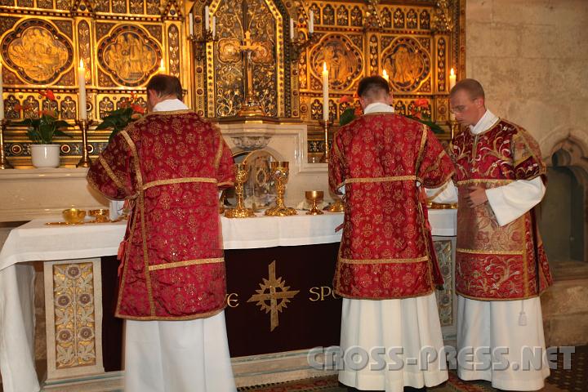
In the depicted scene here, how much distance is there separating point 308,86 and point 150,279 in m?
3.25

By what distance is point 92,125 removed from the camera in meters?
5.57

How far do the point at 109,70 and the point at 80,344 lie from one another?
2.67m

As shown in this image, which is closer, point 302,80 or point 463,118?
point 463,118

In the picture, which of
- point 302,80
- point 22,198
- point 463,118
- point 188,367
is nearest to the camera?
point 188,367

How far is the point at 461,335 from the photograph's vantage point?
14.8ft

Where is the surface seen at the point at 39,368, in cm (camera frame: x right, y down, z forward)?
(-198, 134, 470)

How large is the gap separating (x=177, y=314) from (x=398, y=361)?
1.48m

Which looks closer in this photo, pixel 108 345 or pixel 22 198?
pixel 108 345

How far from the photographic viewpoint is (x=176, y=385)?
3.68 m

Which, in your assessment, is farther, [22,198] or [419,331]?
[22,198]

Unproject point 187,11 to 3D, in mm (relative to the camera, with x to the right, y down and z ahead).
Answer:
(-995, -1719, 5641)

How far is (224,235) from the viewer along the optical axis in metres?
4.18

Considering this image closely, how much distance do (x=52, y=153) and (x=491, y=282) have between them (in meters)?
3.72

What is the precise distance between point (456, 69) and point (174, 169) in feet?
13.5

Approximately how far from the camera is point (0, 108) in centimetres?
499

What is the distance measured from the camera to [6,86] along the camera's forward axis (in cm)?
539

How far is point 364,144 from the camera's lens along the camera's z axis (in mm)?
3896

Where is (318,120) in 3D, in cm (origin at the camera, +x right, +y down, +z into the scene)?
(26, -78, 621)

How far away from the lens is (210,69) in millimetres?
5707

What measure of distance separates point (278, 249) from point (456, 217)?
1.47m

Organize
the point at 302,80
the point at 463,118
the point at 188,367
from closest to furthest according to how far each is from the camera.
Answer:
the point at 188,367 → the point at 463,118 → the point at 302,80

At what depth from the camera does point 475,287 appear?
428cm
